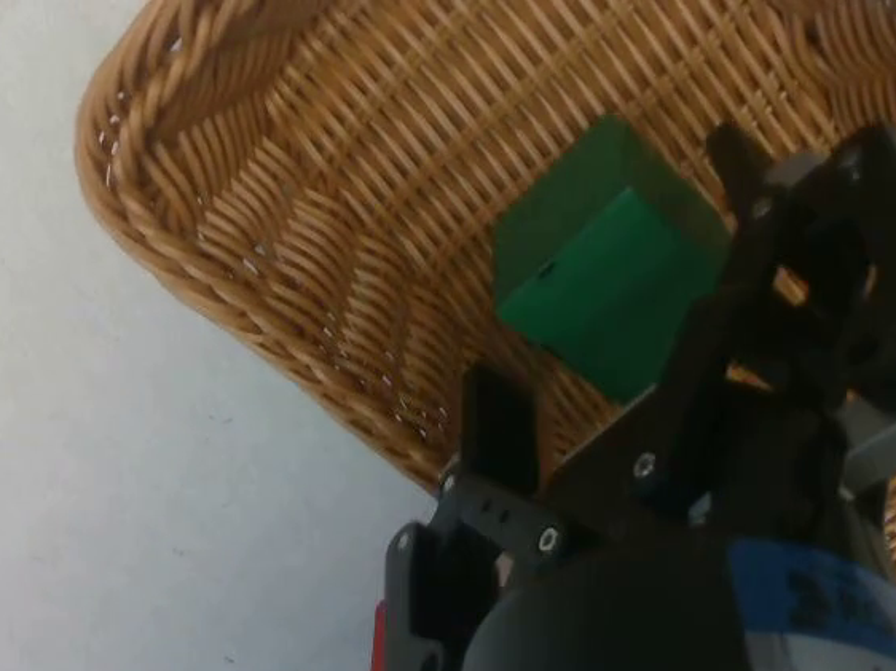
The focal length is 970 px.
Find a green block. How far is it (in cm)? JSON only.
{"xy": [609, 247], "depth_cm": 23.6}
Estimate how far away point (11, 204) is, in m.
0.30
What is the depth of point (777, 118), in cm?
28.4
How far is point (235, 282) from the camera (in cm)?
25.2
